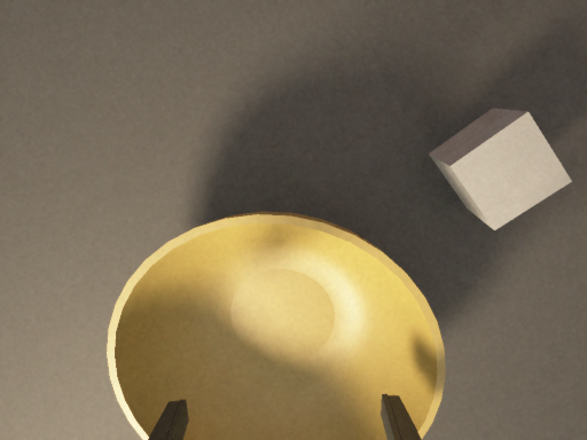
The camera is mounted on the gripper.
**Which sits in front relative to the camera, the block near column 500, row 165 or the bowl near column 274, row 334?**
block

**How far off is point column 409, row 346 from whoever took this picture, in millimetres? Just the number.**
172

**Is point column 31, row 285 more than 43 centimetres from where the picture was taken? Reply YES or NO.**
NO

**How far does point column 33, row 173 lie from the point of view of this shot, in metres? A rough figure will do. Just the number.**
0.19

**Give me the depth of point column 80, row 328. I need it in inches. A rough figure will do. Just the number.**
8

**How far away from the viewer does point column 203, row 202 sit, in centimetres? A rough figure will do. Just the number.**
19

